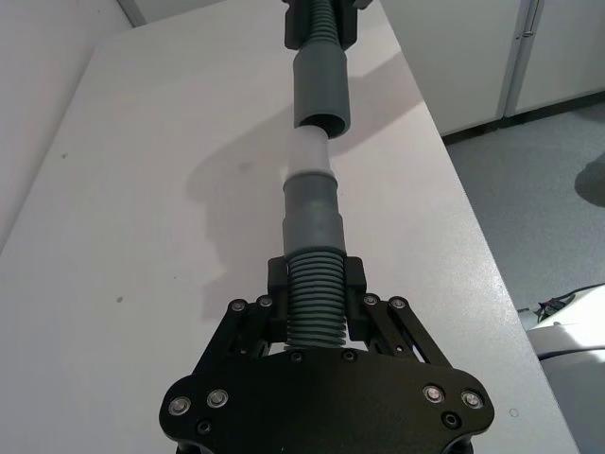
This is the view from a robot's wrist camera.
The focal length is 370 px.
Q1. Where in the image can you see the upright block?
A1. I can't spot any upright block.

Q2. Which of point (x=305, y=414) and point (x=207, y=52) is at the greater distance from the camera?
A2. Looks like point (x=207, y=52).

Q3. Please estimate how far point (x=532, y=242) lies from point (x=495, y=352). Give it in cm.
A3. Straight line: 93.0 centimetres.

